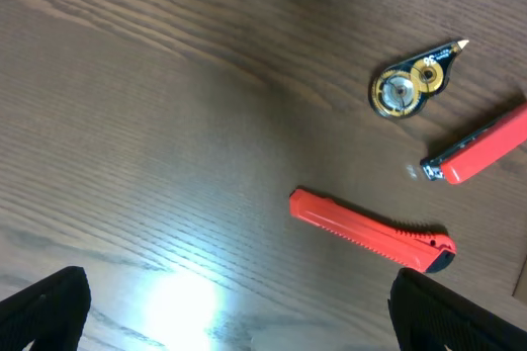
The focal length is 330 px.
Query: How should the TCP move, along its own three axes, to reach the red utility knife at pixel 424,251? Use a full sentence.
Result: Move 161 millimetres to the right, 113 millimetres down and 149 millimetres forward.
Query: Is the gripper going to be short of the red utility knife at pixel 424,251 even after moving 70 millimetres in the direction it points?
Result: Yes
